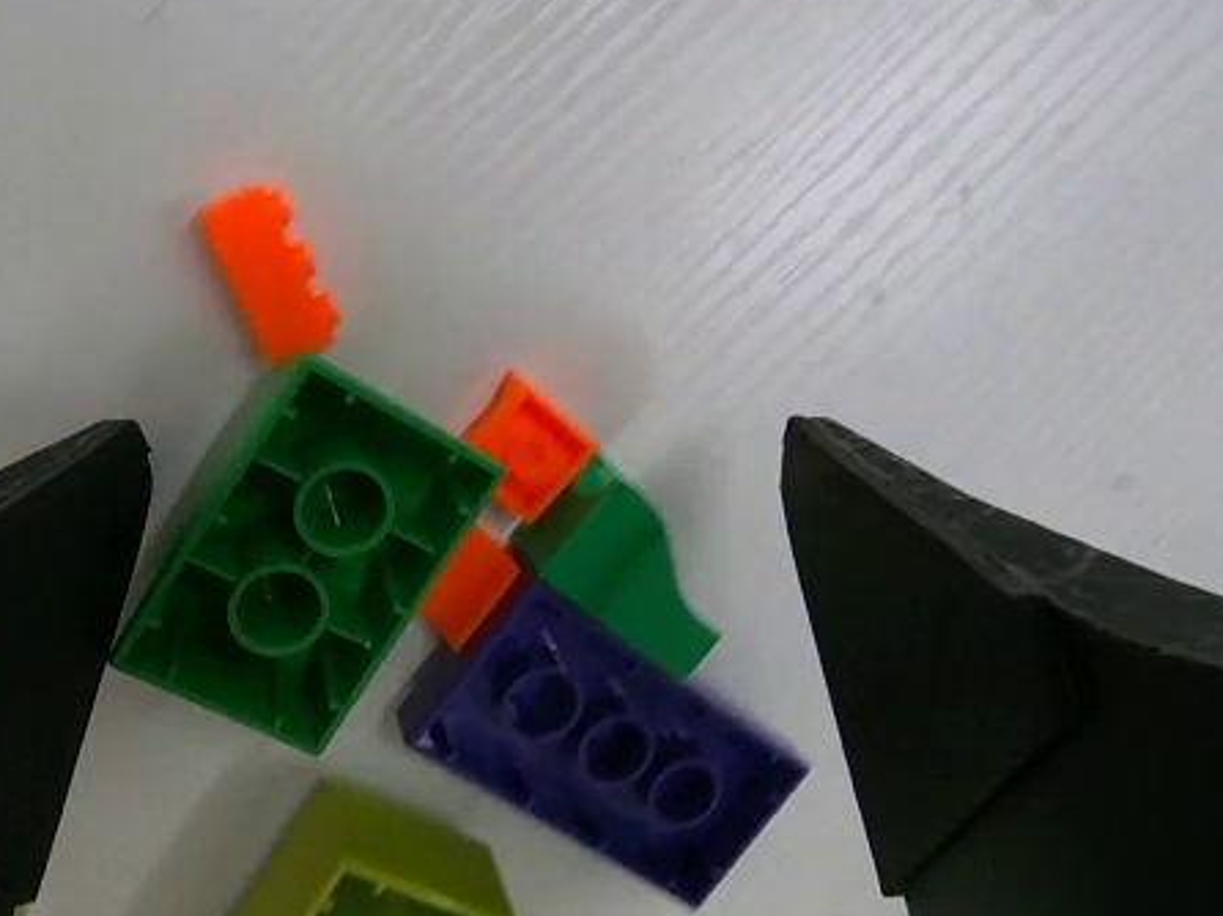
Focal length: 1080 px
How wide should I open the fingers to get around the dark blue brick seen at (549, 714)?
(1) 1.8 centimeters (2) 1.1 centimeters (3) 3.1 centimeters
3
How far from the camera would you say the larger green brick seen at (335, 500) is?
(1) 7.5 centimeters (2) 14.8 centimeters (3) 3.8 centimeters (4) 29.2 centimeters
2
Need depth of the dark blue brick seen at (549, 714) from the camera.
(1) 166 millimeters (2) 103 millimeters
1
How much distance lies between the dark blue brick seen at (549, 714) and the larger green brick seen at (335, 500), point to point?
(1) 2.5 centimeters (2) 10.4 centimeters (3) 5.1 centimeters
3
